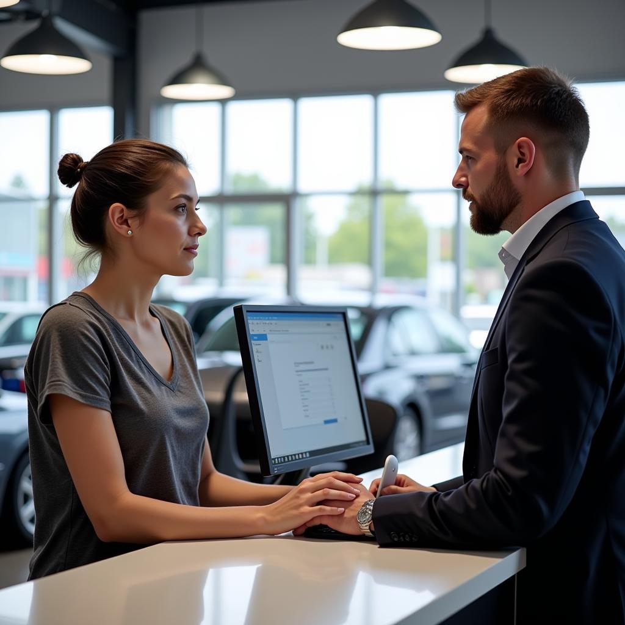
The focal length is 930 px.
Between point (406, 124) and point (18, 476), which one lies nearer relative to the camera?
point (18, 476)

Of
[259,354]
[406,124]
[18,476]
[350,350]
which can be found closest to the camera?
[259,354]

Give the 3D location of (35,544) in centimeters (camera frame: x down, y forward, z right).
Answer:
(51, 205, -61)

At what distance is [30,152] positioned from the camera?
12.2m

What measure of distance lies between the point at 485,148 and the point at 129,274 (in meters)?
0.87

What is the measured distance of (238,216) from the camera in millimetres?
11438

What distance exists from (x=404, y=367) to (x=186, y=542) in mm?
4991

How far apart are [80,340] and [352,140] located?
9.17 meters

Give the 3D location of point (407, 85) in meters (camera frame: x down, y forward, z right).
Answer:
(-2.51, 10.35, 1.05)

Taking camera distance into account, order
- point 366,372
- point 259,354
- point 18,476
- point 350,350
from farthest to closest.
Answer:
point 366,372 → point 18,476 → point 350,350 → point 259,354

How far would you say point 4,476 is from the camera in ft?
15.7

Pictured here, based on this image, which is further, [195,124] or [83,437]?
[195,124]

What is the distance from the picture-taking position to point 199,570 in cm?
166

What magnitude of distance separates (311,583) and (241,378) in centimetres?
383

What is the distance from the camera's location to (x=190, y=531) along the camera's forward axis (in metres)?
1.89

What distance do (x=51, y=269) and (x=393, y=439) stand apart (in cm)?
923

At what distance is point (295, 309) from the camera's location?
2.33 meters

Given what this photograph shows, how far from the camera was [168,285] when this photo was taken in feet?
39.1

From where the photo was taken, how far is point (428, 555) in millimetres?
1752

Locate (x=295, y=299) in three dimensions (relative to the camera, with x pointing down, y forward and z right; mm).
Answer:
(-95, 7086, -132)

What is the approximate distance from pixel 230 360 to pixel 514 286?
4.22m

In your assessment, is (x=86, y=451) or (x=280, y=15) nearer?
(x=86, y=451)

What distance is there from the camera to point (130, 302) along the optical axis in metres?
2.19
